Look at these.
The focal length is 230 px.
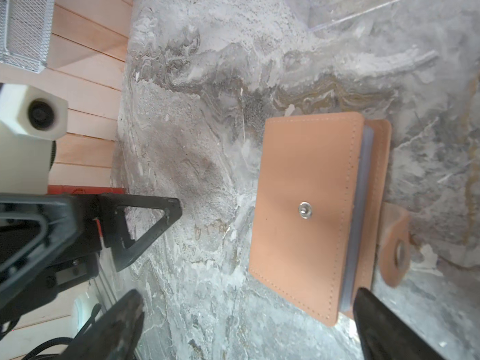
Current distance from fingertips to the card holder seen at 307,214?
6 cm.
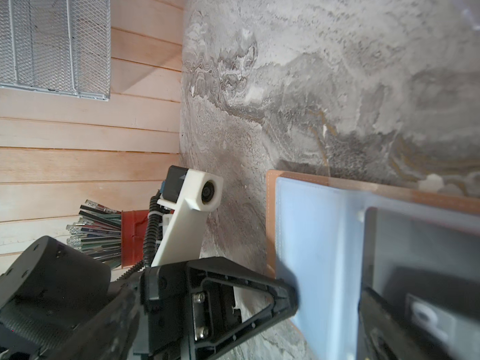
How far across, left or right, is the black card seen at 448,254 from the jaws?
Right: 8 cm.
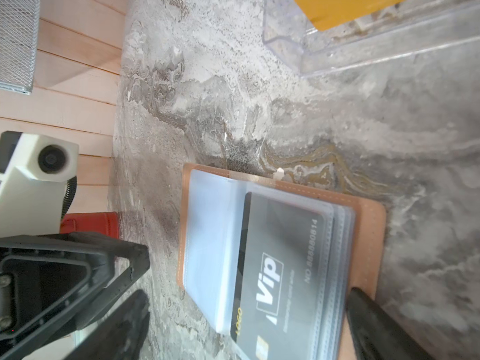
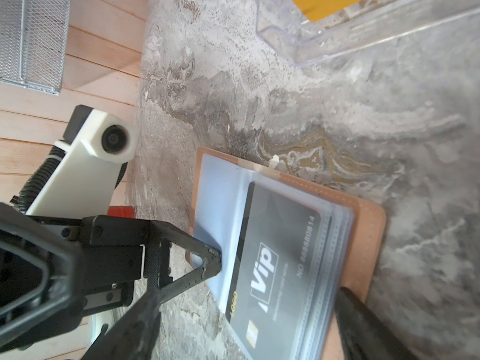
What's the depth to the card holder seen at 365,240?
9 cm.
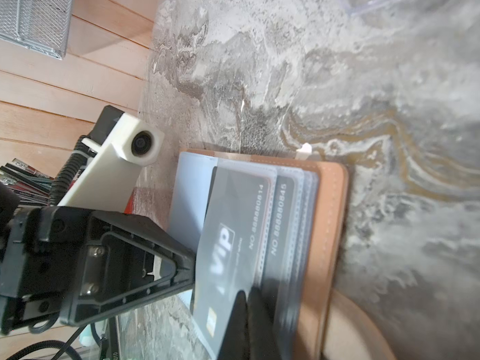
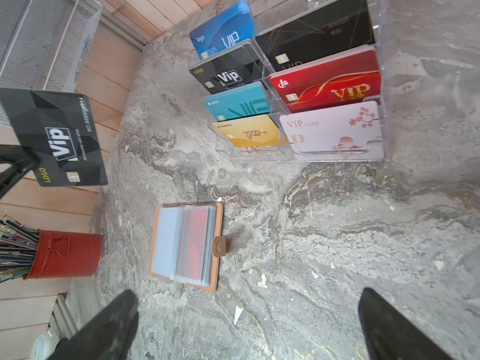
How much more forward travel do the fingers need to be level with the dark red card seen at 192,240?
18 cm.
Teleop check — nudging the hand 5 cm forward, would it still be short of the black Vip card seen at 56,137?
Yes.
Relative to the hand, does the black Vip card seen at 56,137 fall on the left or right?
Left.
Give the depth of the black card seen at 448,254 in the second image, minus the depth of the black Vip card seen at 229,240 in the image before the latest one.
-3 cm.
